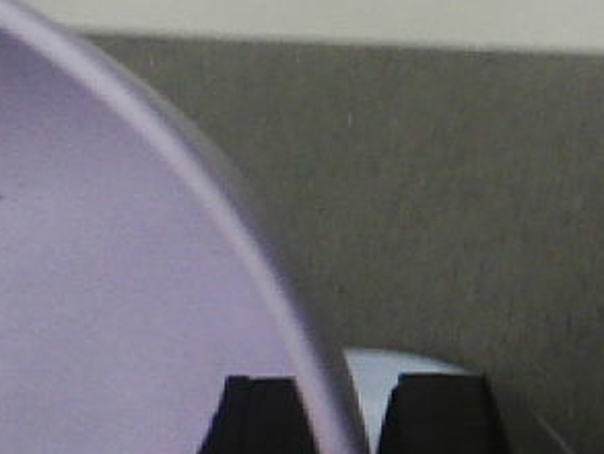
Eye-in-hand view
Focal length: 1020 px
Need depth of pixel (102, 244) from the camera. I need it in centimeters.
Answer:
About 15.3 centimeters
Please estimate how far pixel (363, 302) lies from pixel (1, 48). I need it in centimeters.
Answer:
About 40.6 centimeters
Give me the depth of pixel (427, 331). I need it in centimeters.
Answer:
About 50.2 centimeters
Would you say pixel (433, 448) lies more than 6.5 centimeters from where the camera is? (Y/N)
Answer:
Y
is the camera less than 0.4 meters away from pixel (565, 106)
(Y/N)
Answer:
N
